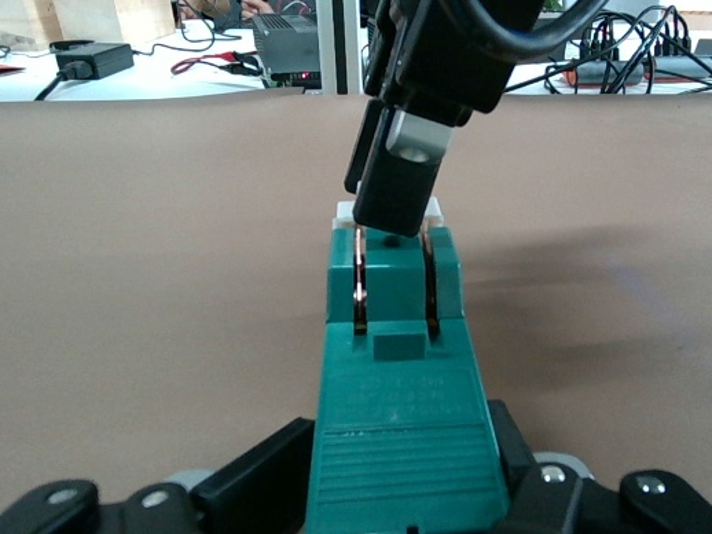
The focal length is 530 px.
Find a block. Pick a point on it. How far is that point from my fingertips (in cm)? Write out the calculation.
Where the fingertips would meet: at (399, 427), depth ≈ 16.4 cm
Block: at (106, 13), depth ≈ 82.3 cm
Forward = object depth - fingertip depth = 82.3 - 16.4 = 65.9 cm
Right of the fingertips ≈ -49.9 cm
Down from the fingertips ≈ -39.4 cm
Total distance = √(forward² + right² + down²) = √(65.9² + (-49.9)² + (-39.4)²) = 91.6 cm
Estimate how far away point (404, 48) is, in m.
0.129
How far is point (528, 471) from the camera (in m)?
0.114
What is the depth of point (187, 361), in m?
0.187
